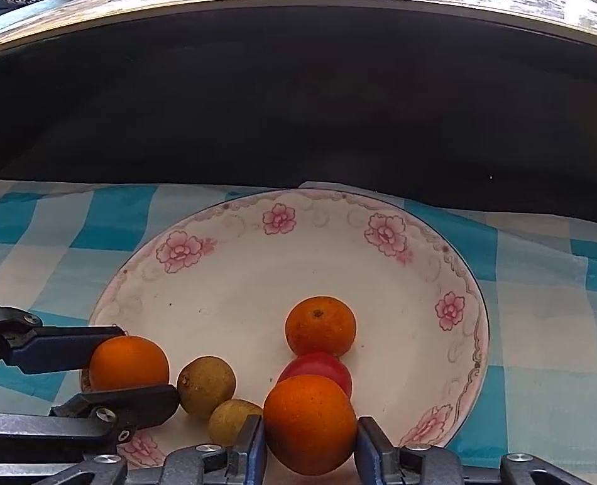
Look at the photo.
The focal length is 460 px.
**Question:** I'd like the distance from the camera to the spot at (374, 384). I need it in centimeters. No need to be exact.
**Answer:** approximately 19 cm

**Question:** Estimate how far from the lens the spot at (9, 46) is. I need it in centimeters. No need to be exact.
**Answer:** approximately 27 cm

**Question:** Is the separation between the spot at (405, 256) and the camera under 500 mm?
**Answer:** yes

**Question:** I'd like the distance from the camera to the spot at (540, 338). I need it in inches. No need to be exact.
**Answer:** approximately 8 in

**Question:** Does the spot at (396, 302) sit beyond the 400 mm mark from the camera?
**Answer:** no

